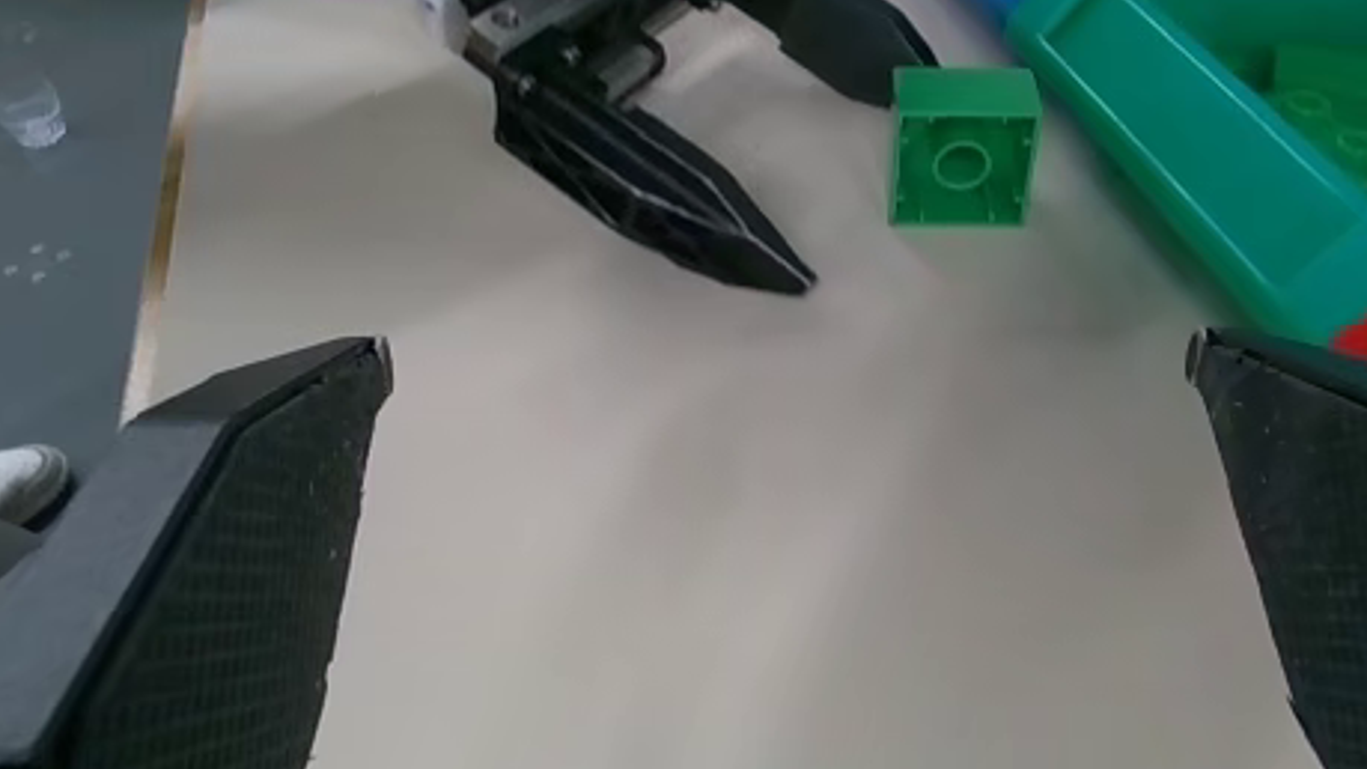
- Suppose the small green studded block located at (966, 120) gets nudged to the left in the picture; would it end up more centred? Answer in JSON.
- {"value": "yes"}
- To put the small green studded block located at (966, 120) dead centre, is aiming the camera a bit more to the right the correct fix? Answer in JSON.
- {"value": "yes"}
